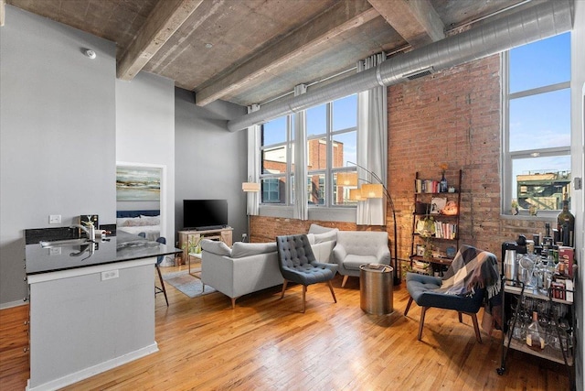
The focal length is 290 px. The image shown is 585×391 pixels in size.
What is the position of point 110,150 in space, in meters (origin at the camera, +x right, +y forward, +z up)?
(-2.77, 4.32, 0.68)

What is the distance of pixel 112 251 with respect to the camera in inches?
106

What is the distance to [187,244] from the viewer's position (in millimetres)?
6395

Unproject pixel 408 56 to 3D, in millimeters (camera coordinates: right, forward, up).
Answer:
(1573, 3877, 1890)

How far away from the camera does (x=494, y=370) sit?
2.39 meters

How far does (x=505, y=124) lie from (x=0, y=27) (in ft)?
22.0

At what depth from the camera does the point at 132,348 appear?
253cm

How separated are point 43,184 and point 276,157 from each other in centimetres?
503

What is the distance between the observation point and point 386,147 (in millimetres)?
5121

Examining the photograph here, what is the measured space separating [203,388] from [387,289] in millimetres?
2320

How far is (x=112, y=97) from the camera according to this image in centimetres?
437

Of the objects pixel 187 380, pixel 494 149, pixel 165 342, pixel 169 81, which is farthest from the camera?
pixel 169 81

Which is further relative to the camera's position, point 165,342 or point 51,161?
point 51,161

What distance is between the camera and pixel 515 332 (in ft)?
8.21

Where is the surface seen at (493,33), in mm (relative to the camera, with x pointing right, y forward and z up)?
(2235, 3176, 1803)

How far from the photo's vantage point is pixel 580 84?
2.05 m

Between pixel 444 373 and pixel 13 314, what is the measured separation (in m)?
4.75

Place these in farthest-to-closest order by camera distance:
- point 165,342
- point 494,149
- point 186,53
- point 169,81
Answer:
point 169,81 → point 186,53 → point 494,149 → point 165,342

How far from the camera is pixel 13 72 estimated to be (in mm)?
3590

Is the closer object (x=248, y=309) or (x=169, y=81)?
(x=248, y=309)

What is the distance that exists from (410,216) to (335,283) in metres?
1.72

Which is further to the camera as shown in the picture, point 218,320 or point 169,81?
point 169,81

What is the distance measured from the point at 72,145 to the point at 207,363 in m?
3.54
